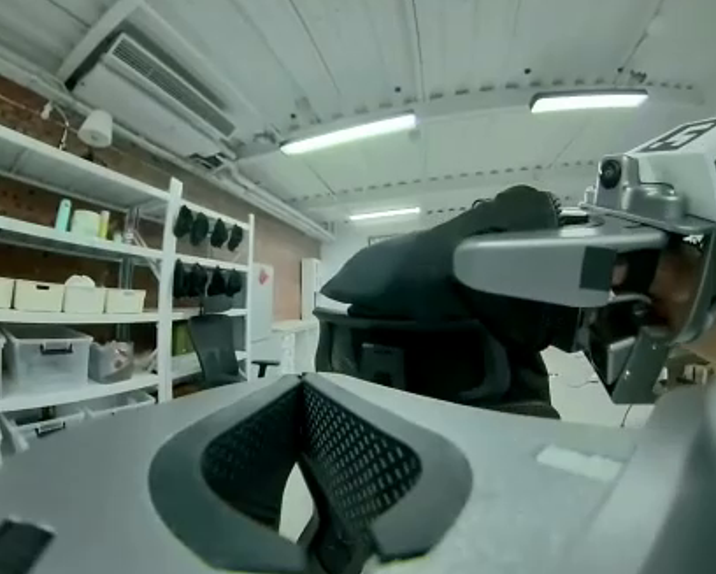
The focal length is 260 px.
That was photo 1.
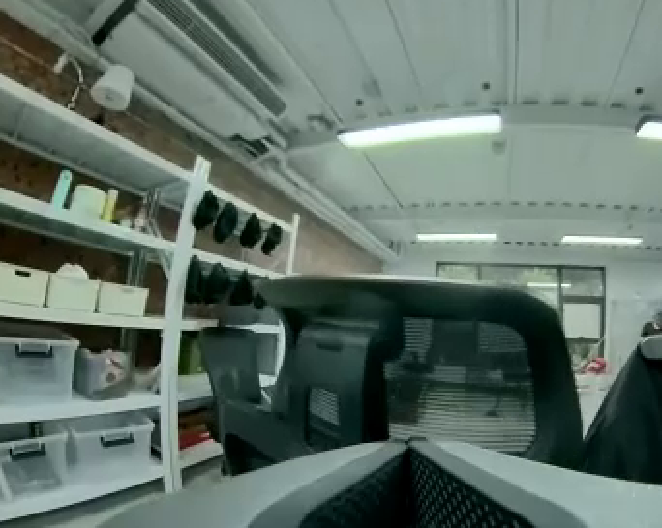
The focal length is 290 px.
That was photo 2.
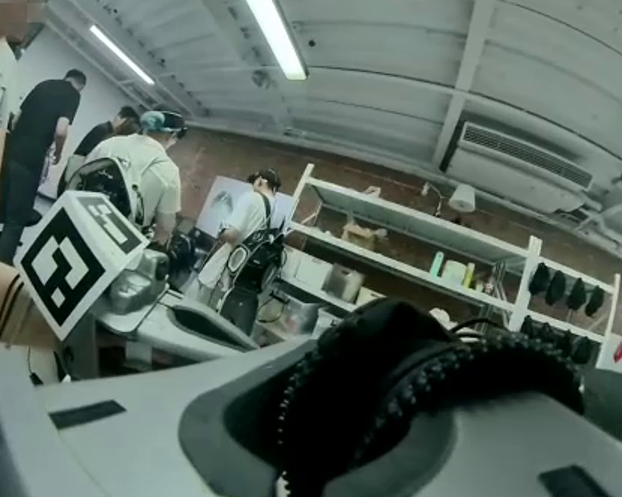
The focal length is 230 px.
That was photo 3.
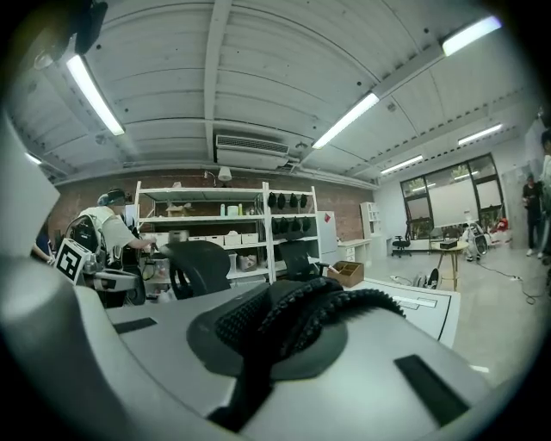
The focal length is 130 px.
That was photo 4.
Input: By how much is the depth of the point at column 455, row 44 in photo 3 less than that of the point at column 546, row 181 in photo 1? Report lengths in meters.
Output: 2.74 meters.
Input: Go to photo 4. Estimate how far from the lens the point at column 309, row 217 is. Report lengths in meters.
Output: Roughly 2.44 meters.
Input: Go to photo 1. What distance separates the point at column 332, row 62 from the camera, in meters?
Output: Roughly 1.58 meters.
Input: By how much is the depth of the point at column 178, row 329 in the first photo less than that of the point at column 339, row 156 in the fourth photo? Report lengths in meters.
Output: 1.08 meters.
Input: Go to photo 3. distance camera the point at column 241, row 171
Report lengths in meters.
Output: Roughly 3.14 meters.
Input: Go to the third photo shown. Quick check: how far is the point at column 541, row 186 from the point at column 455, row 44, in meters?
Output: Roughly 1.46 meters.
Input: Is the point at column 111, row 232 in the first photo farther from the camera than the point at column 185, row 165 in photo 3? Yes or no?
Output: No.
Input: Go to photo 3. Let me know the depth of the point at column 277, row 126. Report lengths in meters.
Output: Roughly 3.05 meters.
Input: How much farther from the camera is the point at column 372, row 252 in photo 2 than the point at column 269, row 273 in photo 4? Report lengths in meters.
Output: 3.46 meters.
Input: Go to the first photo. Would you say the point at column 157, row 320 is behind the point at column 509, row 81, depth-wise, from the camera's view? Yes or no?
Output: No.
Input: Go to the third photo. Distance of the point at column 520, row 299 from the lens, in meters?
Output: Roughly 1.26 meters.
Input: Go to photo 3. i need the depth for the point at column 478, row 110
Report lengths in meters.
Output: Roughly 1.43 meters.
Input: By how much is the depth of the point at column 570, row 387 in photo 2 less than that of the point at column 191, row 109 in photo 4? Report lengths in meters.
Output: 1.17 meters.
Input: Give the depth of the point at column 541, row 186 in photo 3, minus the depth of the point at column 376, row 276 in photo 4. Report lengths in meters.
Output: -1.01 meters.
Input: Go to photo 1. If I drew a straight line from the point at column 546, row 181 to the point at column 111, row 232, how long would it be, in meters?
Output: Roughly 5.63 meters.
